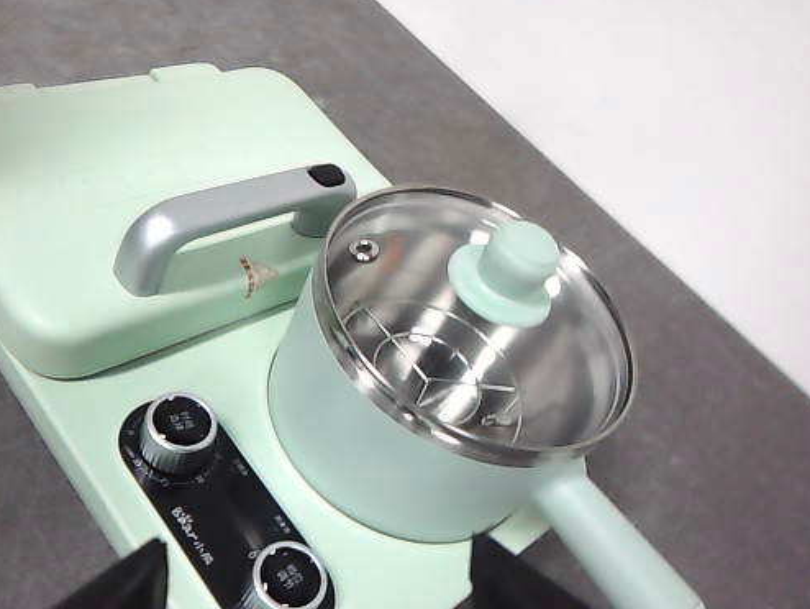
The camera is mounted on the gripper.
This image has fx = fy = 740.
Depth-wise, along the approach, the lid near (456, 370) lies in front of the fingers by 26.8 centimetres.
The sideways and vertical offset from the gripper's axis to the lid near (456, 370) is 7.4 centimetres to the right and 6.5 centimetres down.
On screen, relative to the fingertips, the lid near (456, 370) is higher.
